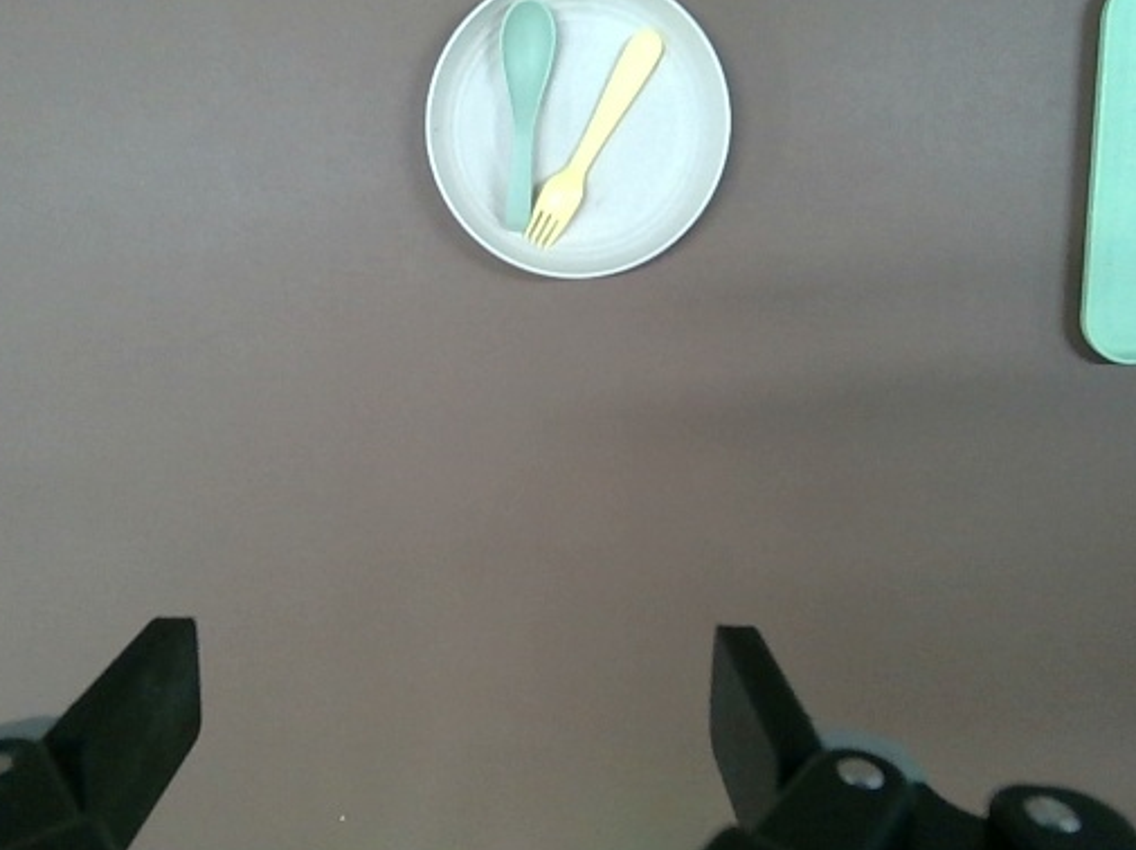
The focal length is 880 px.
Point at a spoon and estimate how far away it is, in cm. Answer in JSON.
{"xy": [523, 100], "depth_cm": 57.6}
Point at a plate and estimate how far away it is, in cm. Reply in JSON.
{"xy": [664, 178], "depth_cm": 59.2}
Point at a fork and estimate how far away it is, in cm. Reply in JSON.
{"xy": [592, 138], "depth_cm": 58.5}
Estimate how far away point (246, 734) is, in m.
0.65
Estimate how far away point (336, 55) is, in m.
0.59
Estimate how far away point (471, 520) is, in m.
0.63
